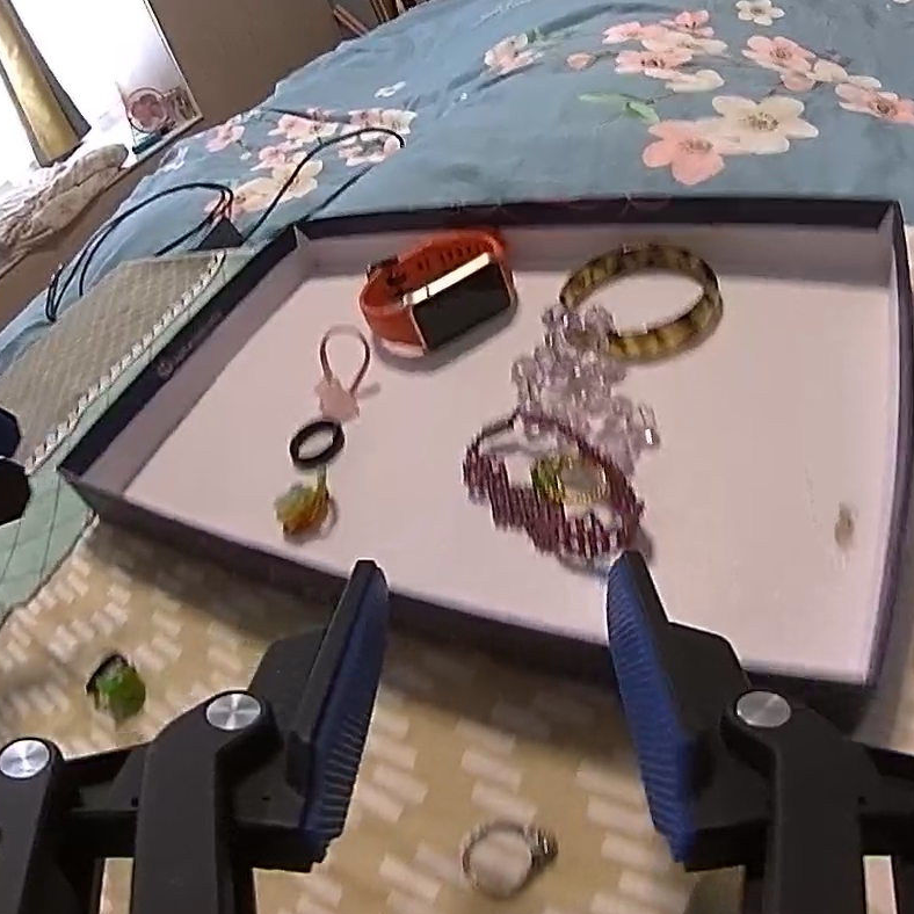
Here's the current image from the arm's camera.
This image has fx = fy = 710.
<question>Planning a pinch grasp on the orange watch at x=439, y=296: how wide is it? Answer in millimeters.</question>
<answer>About 64 mm.</answer>
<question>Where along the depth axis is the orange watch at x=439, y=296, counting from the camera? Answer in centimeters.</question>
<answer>About 27.9 cm.</answer>
